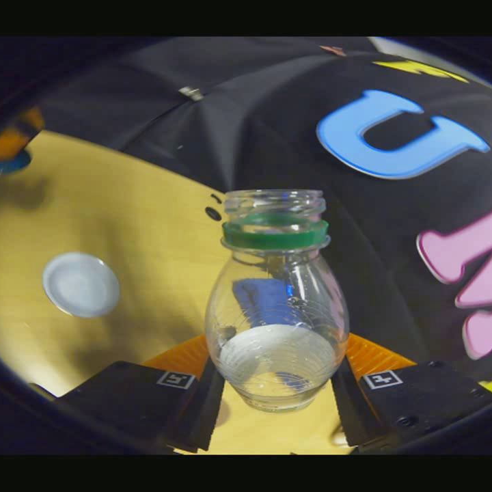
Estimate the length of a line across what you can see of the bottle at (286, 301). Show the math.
Real size ≈ 6.1 cm
Endpoints: (208, 301), (344, 301)
Size in pixels = 344 − 208 = 136 px
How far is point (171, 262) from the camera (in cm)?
28.4
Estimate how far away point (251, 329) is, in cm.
8.2
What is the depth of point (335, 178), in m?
0.422
